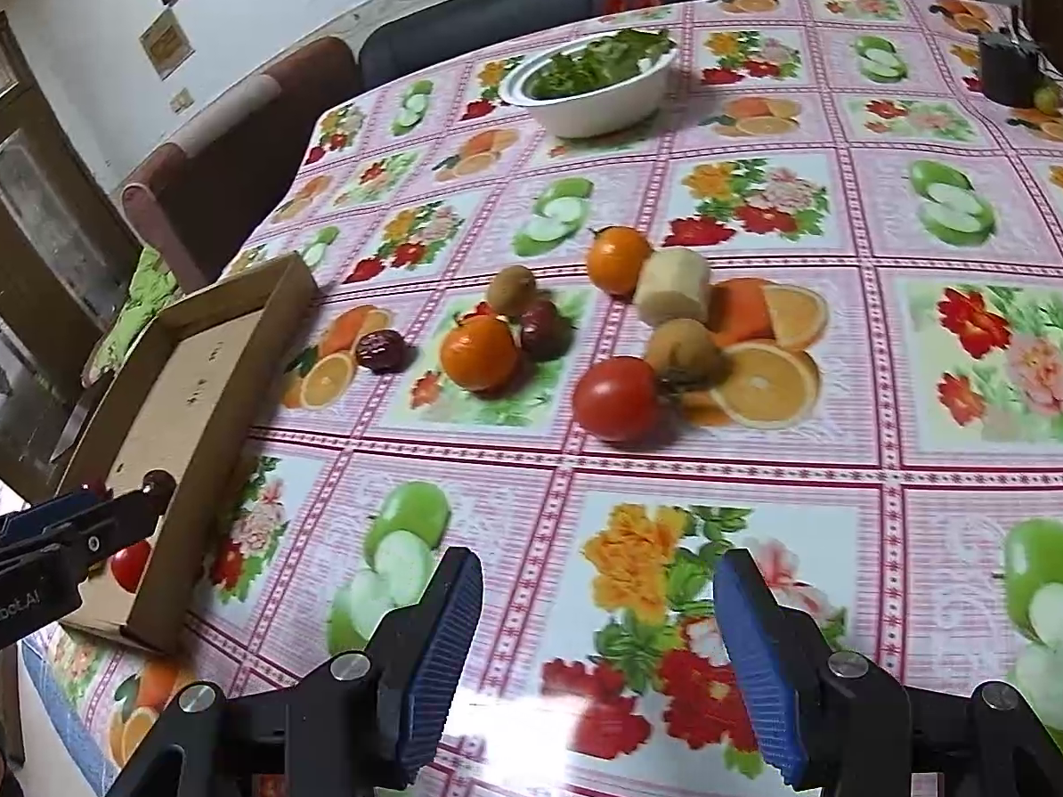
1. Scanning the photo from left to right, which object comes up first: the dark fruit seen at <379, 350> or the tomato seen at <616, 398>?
the dark fruit
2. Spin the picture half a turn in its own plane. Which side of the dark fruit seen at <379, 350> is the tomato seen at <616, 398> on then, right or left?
left
